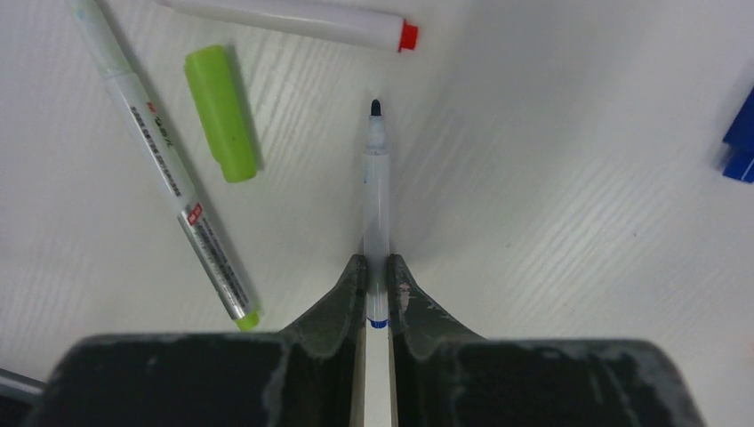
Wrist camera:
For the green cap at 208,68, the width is 1.3 centimeters.
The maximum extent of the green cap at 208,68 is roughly 4.1 centimeters.
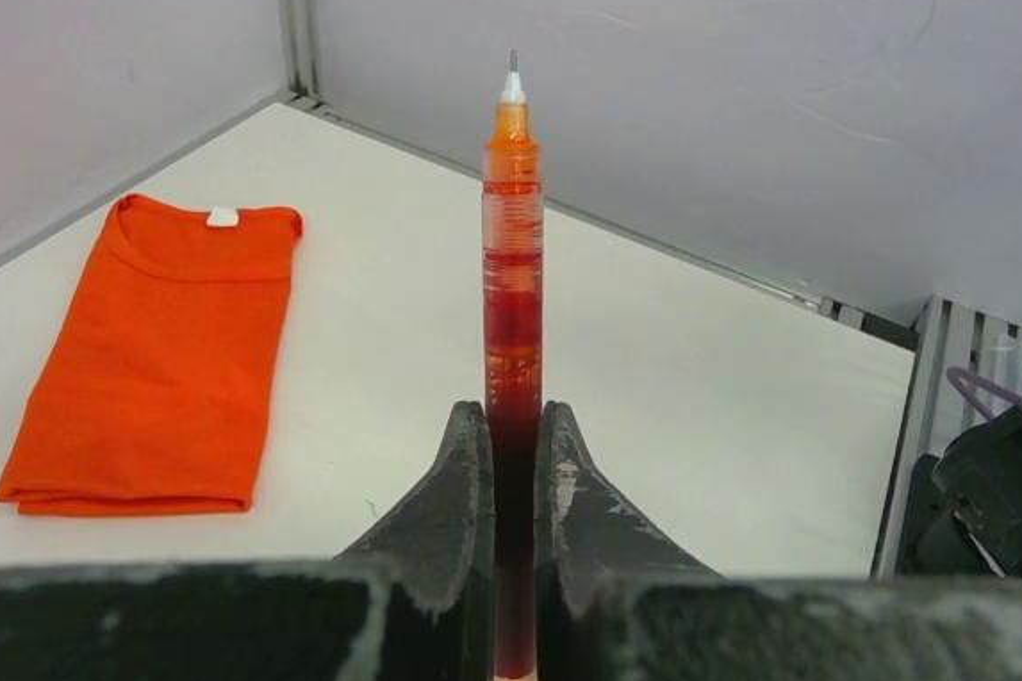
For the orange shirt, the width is 15.2 centimeters.
